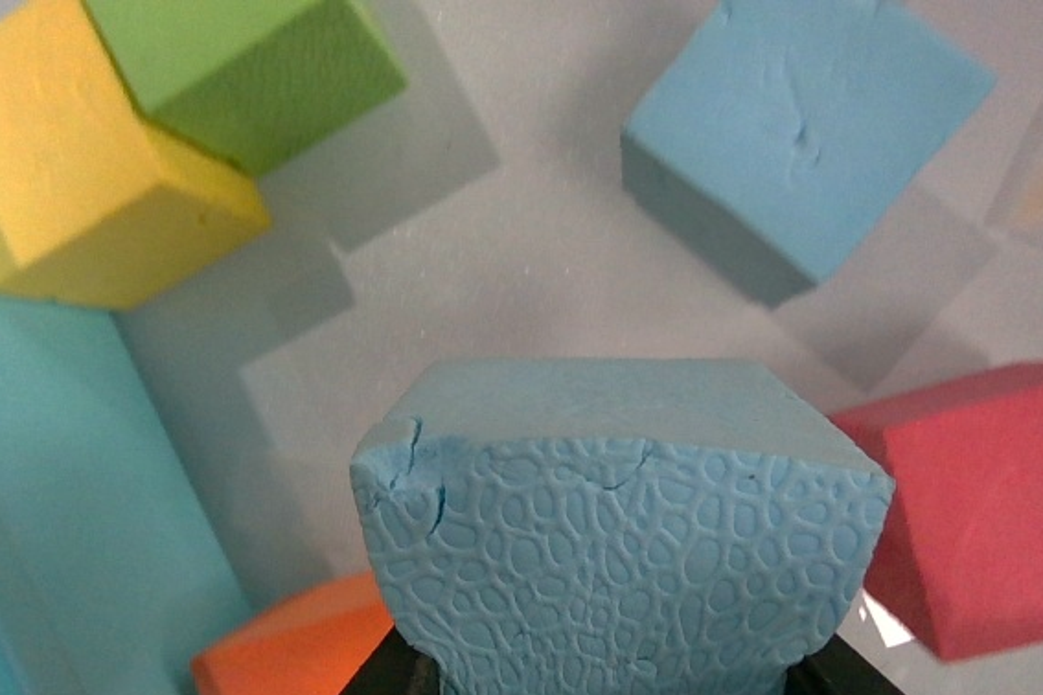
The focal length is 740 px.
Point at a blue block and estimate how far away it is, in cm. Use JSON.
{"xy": [799, 111], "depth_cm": 16.7}
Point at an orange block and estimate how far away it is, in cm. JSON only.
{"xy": [267, 679], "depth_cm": 19.3}
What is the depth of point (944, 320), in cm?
22.9
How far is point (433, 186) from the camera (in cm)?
24.5
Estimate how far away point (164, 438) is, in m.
0.257
